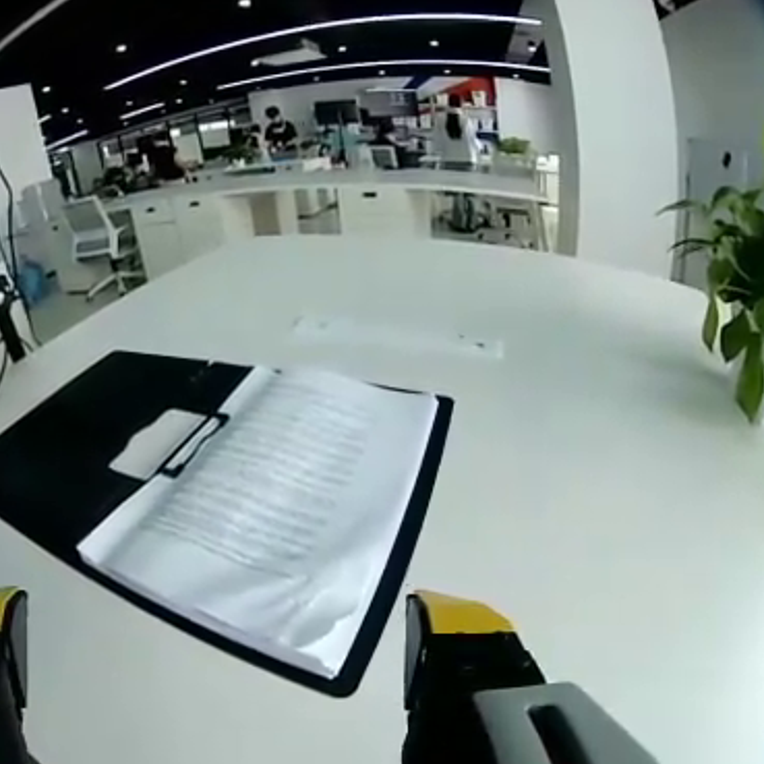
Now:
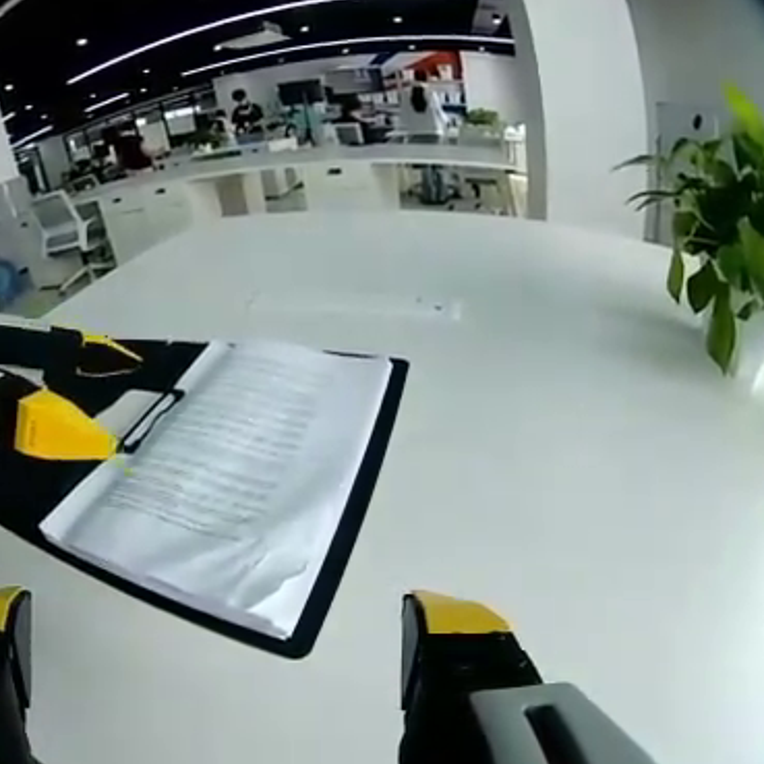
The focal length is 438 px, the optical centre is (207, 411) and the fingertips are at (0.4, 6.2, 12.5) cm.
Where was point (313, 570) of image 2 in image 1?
[362, 610]
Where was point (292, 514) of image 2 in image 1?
[342, 553]
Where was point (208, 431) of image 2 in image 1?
[255, 461]
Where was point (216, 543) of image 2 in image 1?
[265, 579]
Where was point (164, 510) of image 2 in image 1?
[210, 540]
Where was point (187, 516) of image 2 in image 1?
[234, 548]
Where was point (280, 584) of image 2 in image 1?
[332, 626]
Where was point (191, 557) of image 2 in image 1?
[240, 592]
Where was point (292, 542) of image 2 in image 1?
[342, 582]
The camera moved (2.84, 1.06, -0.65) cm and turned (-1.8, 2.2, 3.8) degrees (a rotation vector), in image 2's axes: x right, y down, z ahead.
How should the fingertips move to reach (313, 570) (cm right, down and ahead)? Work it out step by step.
Match in image 1: (362, 610)
Lens distortion: too large to triangulate
Depth by eye ≈ 25.2 cm
Right of the camera ≈ 6.6 cm
Down from the camera ≈ 9.8 cm
Offset = (right, down, depth) - fingertips = (6.6, 9.8, 25.2) - (0.4, 6.2, 12.5) = (6.2, 3.6, 12.7) cm
If I closed now, would that point be between the fingertips? no
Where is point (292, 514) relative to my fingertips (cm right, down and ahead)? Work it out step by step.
Match in image 1: (342, 553)
Lens distortion: too large to triangulate
Depth by eye ≈ 28.6 cm
Right of the camera ≈ 5.8 cm
Down from the camera ≈ 7.0 cm
Offset = (right, down, depth) - fingertips = (5.8, 7.0, 28.6) - (0.4, 6.2, 12.5) = (5.4, 0.8, 16.1) cm
If I closed now, would that point be between the fingertips? no
